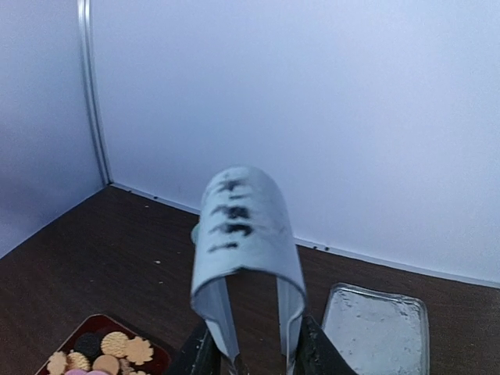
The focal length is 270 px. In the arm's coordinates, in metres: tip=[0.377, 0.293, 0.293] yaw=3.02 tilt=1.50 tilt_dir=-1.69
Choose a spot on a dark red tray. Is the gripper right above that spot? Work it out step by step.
Dark red tray: at (103, 324)
Spot straight below the gripper: below the image
Offset right in the image ≈ -0.244 m
Offset up in the image ≈ 0.139 m
Image right, in the arm's axes = (cos(yaw), sin(yaw)) = (cos(3.02), sin(3.02)) = (-0.993, 0.121)
Image up, in the arm's axes = (-sin(yaw), cos(yaw)) = (-0.121, -0.993)
Move = offset right * image right + offset up * image up = -0.244 * (-0.993, 0.121) + 0.139 * (-0.121, -0.993) = (0.225, -0.168) m
Goal = tip + move = (0.377, 0.293) + (0.225, -0.168) = (0.602, 0.125) m
Distance to move = sqrt(0.225^2 + (-0.168)^2) = 0.281 m
Lined up (within 0.02 m)? 0.281 >= 0.02, so no
